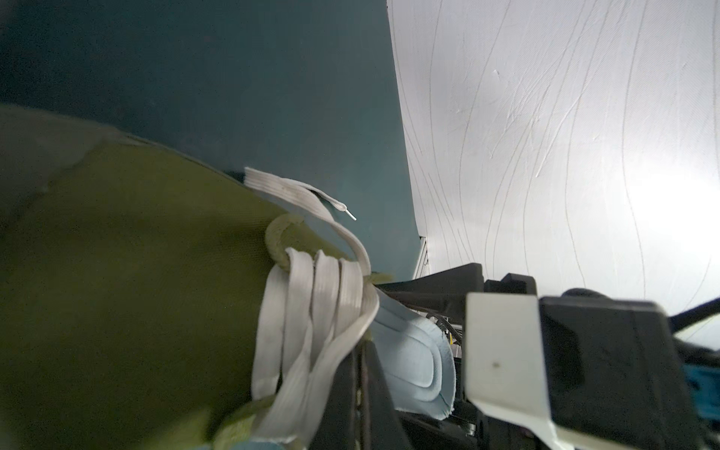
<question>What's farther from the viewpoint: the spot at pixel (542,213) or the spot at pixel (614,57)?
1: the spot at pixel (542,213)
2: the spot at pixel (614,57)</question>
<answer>1</answer>
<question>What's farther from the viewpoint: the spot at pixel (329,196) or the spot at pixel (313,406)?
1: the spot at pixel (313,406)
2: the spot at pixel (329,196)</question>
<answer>2</answer>
